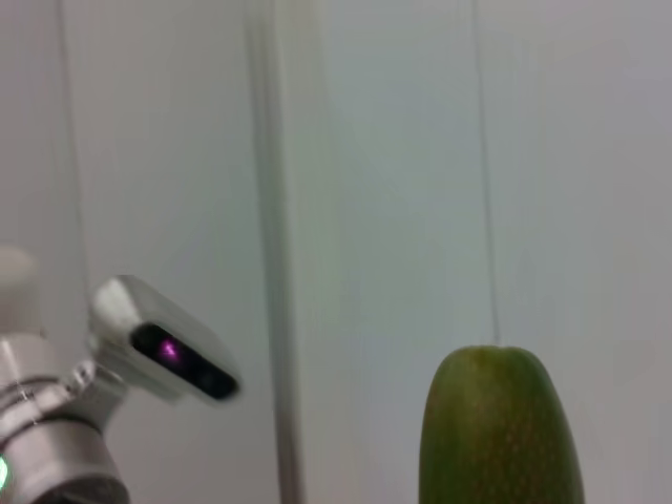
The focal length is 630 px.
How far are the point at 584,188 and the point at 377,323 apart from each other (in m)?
0.437

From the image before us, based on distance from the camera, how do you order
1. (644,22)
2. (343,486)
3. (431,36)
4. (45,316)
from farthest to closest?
(45,316), (343,486), (431,36), (644,22)

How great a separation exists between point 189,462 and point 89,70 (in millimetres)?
852

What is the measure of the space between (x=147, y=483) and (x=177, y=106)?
81.2cm

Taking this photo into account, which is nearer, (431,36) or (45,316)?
(431,36)

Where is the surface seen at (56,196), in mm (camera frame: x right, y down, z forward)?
(-597, -118, 1333)

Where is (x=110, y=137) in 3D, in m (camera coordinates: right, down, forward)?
(-0.482, -0.242, 1.327)

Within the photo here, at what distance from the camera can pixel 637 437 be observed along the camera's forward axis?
431 mm

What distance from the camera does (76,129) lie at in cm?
132.3

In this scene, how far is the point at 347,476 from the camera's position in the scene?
1025mm

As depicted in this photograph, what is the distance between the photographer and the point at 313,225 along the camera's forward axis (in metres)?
1.083

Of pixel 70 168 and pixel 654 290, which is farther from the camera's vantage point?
pixel 70 168

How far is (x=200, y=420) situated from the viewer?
54.57 inches

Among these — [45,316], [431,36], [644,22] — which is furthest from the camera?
[45,316]

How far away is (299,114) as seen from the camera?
3.574ft

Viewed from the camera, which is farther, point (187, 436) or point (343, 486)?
point (187, 436)

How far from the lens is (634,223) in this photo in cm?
41.1

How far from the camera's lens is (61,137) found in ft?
4.340

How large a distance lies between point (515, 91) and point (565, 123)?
6.7 cm

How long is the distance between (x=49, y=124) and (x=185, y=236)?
35.4 centimetres

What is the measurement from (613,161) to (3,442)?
422mm

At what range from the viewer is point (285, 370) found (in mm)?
1396

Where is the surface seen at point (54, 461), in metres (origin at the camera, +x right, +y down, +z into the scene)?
(-0.167, 0.120, 0.371)
